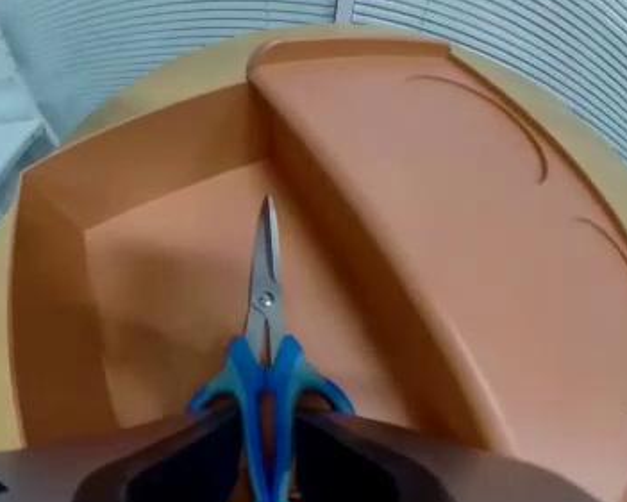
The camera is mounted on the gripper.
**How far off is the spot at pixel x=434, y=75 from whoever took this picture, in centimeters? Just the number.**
14.0

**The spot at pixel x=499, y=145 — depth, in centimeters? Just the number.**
11.7

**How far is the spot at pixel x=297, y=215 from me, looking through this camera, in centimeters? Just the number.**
14.7

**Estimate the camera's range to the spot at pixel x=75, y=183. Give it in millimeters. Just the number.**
111

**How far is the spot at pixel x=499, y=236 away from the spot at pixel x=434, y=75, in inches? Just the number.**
4.2

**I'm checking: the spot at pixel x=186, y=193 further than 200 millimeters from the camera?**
no

